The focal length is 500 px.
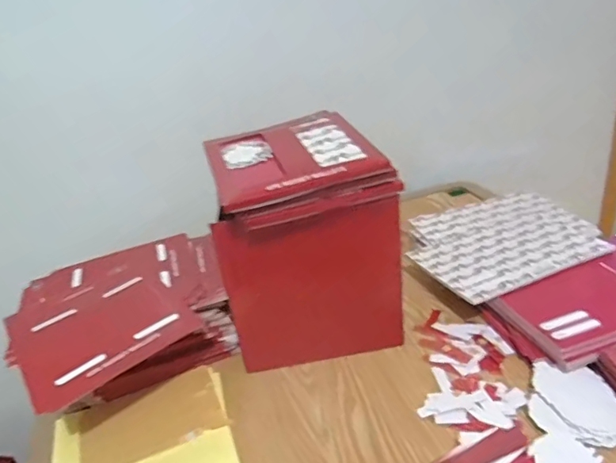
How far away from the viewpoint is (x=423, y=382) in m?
0.623

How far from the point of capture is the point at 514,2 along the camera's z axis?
1.247 meters

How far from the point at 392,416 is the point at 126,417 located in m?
0.332

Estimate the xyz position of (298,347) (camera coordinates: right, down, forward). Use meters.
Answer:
(-0.012, 0.158, 0.675)

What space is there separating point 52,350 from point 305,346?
0.312m

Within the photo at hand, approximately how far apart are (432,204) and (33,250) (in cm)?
85.5

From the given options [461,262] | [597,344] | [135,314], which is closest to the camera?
[597,344]

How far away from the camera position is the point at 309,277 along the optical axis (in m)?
0.652

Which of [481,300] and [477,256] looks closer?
[481,300]

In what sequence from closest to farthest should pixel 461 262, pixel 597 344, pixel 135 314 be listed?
1. pixel 597 344
2. pixel 135 314
3. pixel 461 262

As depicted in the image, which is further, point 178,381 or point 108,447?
point 178,381

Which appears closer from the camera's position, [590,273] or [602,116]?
[590,273]

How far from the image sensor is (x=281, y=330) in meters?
0.667

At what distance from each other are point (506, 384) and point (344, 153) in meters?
0.336

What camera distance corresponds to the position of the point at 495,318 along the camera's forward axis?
678 mm

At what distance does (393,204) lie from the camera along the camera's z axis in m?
0.583

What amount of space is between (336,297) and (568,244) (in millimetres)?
358

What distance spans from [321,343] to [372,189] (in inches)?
9.43

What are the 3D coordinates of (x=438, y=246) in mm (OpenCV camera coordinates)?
(210, 24, 800)

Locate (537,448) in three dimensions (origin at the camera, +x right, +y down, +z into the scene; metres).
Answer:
(0.237, 0.224, 0.513)

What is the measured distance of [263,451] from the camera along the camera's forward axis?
56.3 cm

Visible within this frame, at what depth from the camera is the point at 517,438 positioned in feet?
0.977

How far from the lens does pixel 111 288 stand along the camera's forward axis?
2.262ft
